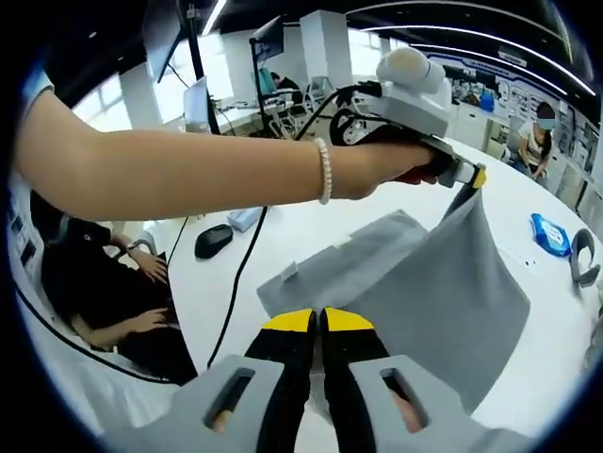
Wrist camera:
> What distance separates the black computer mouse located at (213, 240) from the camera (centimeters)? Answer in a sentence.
The camera sees the black computer mouse located at (213, 240) at a depth of 38.2 cm.
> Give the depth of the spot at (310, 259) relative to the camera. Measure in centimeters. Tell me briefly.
The spot at (310, 259) is at a depth of 35.3 cm.
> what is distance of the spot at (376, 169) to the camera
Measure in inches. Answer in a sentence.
The camera is separated from the spot at (376, 169) by 6.2 in.
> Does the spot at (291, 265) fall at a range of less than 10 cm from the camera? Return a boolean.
False
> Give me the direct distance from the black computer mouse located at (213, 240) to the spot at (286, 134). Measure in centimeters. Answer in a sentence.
The spot at (286, 134) lies at a distance from the black computer mouse located at (213, 240) of about 187.5 cm.
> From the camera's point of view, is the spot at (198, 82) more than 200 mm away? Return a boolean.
True
